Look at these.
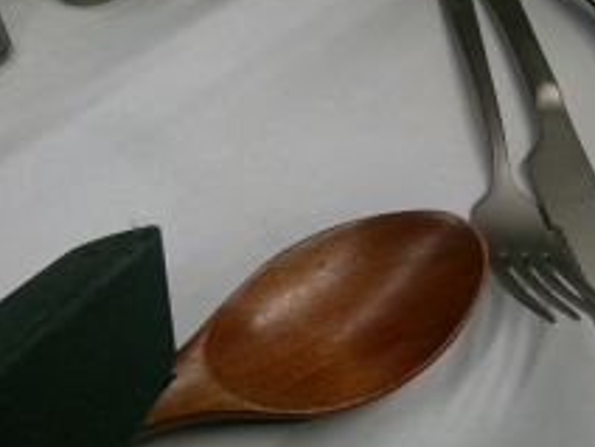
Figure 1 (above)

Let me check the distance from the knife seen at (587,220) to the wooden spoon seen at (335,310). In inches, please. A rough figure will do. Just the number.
3
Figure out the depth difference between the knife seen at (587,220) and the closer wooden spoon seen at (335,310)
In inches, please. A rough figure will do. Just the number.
1
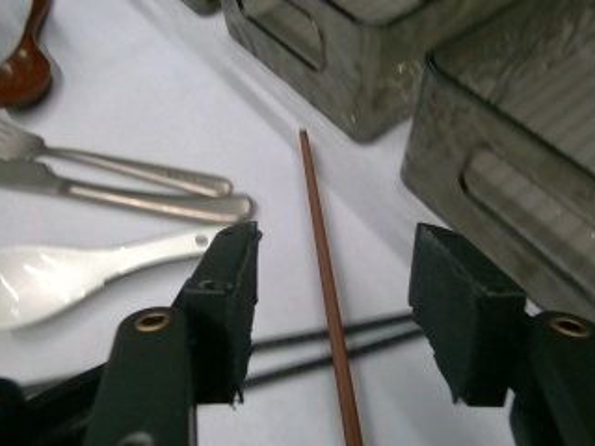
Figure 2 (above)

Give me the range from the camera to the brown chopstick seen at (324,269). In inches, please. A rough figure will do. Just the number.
8
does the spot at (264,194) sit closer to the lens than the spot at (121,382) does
No
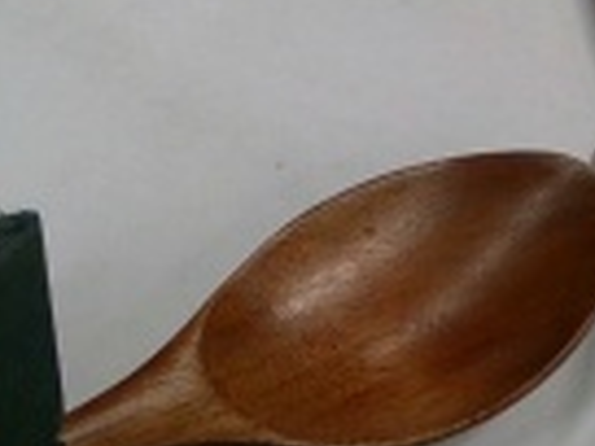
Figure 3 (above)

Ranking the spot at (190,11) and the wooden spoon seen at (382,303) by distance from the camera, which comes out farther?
spot at (190,11)
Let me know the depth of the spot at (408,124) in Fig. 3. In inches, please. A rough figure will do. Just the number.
7
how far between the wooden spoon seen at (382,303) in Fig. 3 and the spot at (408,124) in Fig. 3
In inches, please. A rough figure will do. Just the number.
2
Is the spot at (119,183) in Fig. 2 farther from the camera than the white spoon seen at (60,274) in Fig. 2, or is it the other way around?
spot at (119,183) in Fig. 2
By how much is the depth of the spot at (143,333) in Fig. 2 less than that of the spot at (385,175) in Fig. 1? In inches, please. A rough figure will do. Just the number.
4
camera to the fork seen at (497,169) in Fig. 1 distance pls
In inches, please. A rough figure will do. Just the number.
7
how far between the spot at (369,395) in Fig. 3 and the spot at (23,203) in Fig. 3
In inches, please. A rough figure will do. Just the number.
3
